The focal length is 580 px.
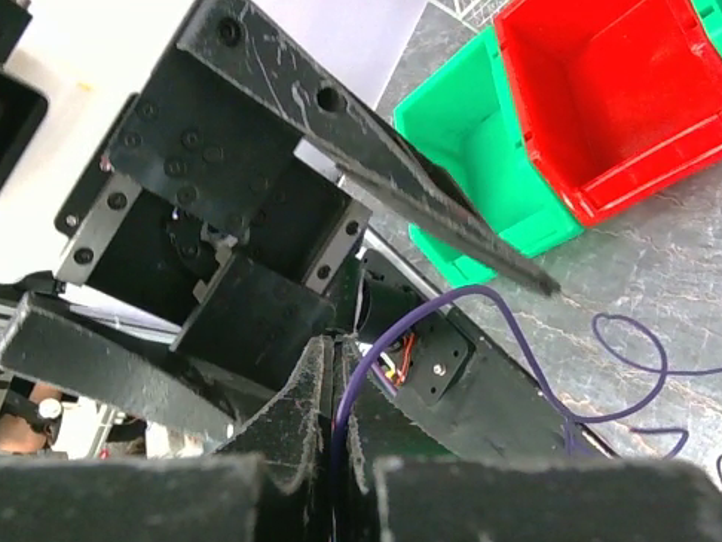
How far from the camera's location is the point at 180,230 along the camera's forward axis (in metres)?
0.19

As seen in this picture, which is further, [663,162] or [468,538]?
[663,162]

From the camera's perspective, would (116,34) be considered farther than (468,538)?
Yes

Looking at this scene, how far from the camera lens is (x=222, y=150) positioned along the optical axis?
0.583ft

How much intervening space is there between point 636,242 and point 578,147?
0.08 meters

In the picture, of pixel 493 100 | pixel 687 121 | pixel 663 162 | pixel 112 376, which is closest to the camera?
pixel 112 376

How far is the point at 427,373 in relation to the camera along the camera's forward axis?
52.6 centimetres

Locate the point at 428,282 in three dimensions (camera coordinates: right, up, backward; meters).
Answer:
(0.066, -0.012, -0.570)

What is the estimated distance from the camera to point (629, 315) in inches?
15.80

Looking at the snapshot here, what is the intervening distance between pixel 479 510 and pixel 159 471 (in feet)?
0.06

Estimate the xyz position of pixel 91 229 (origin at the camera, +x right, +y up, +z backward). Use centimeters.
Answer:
(-8.1, 1.2, -17.2)

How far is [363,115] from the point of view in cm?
16.5

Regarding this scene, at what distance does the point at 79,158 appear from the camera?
223mm

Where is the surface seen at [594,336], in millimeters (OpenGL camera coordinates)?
(166, -47, -417)

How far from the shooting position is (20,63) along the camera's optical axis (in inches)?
6.10

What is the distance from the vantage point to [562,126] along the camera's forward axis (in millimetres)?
438

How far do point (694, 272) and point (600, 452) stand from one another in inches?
5.22

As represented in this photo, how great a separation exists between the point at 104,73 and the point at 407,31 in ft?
1.21

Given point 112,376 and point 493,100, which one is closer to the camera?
point 112,376

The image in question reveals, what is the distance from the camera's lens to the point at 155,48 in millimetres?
660

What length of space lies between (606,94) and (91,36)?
530 millimetres

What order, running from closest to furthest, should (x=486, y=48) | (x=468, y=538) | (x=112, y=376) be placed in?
(x=468, y=538)
(x=112, y=376)
(x=486, y=48)

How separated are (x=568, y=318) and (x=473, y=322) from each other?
0.309 ft
